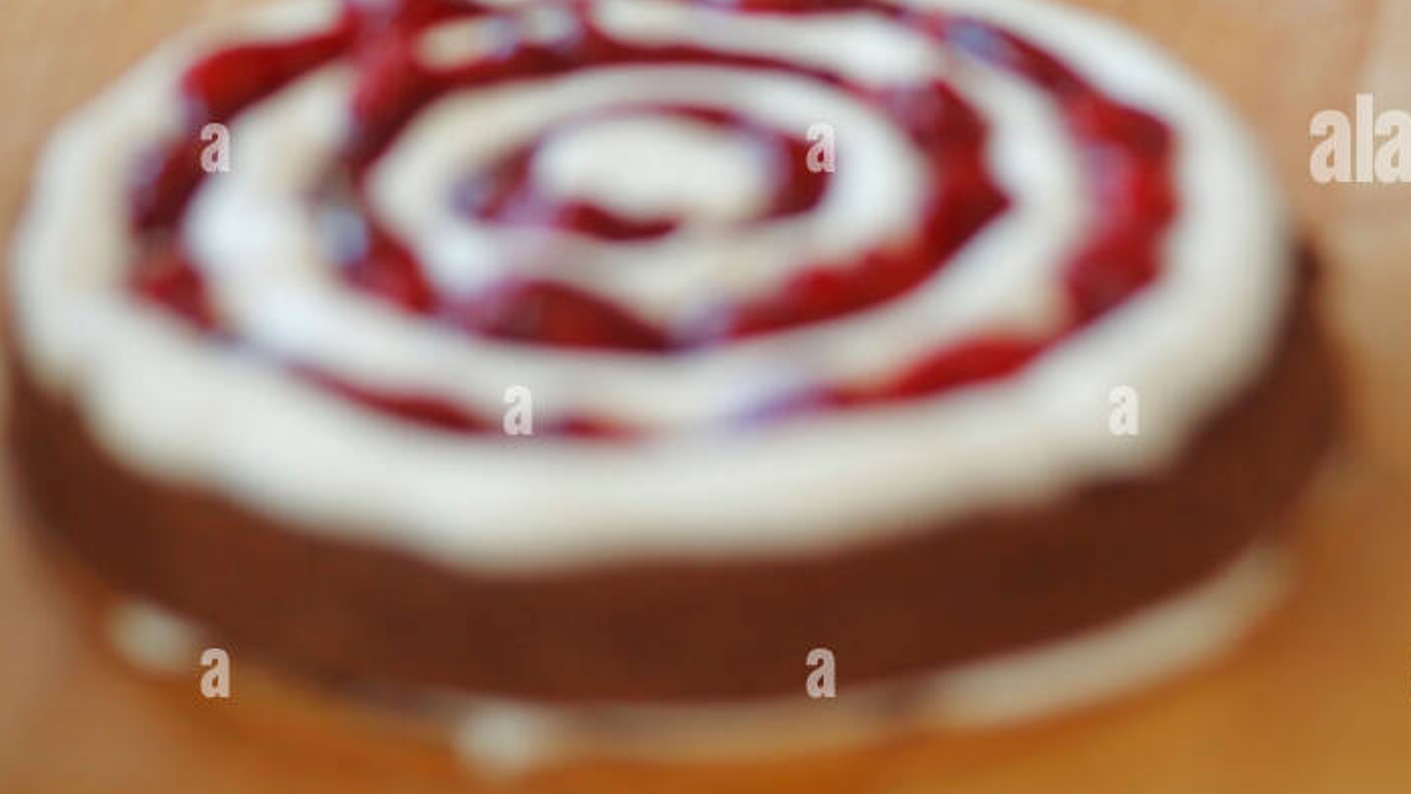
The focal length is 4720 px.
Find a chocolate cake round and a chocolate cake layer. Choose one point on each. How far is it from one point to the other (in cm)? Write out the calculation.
Chocolate cake round: pixel (671, 344), depth ≈ 93.7 cm
Chocolate cake layer: pixel (685, 597), depth ≈ 89.5 cm
Gap in the image plane ≈ 4.3 cm
Depth gap = 93.7 - 89.5 = 4.2 cm
Distance = √(gap in the image plane² + depth gap²) = √(4.3² + 4.2²) = 6.0 cm
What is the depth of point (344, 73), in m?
1.023
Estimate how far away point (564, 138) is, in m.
0.992
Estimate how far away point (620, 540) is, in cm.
89.1
